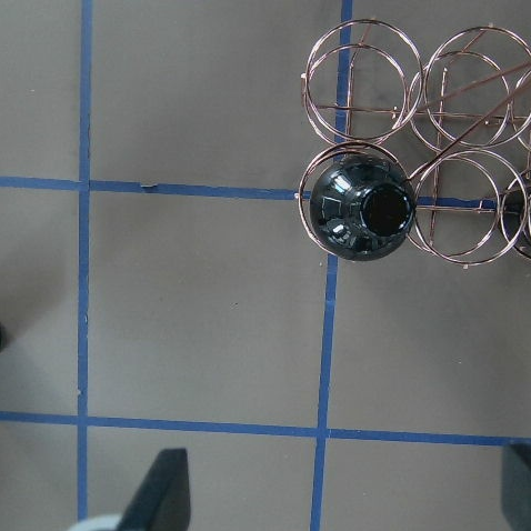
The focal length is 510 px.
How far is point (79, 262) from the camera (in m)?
0.506
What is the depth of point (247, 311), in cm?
51.2
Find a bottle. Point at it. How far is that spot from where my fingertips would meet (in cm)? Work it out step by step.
Where the fingertips would meet: pixel (342, 456), depth ≈ 16.0 cm
Bottle: pixel (361, 206), depth ≈ 24.5 cm
Ahead = object depth − fingertip depth = 24.5 − 16.0 = 8.5 cm
Right of the fingertips ≈ 1.5 cm
Down from the fingertips ≈ -8.7 cm
Total distance = √(ahead² + right² + down²) = √(8.5² + 1.5² + (-8.7)²) = 12.3 cm
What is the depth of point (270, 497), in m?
0.535
